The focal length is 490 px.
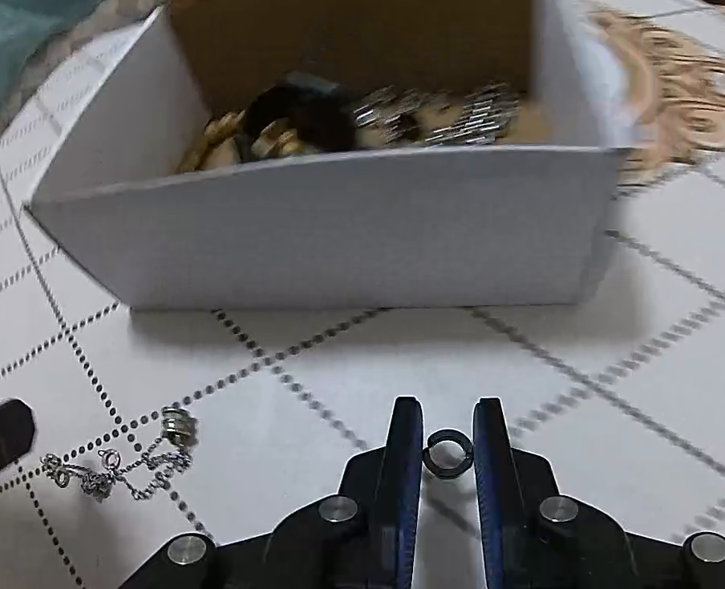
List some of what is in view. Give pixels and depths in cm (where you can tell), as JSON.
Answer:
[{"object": "small dark ring", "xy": [447, 456]}, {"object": "small metal charm", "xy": [179, 429], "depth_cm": 15.9}, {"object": "white cardboard box", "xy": [338, 231], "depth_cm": 13.3}, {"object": "dotted grid", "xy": [690, 352], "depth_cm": 13.5}]

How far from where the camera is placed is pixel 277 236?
136 mm

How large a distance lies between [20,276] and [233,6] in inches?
6.96

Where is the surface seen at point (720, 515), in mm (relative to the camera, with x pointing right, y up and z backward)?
(102, -67, -107)

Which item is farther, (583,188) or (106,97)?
(106,97)

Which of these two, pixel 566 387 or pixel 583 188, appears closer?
pixel 583 188

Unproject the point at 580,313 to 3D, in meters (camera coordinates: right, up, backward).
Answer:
(0.071, -0.007, -0.151)

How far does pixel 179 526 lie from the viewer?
0.468 ft

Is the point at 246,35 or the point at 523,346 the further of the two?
the point at 246,35

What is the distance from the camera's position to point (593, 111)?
11.1 cm

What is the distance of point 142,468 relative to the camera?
0.511 ft

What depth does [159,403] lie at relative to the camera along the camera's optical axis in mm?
168

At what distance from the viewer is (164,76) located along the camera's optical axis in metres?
0.200

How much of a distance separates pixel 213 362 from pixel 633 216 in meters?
0.165

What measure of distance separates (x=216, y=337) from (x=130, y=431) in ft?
0.160

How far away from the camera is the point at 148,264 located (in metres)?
0.157

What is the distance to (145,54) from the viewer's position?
0.185 m

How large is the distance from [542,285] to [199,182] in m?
0.104
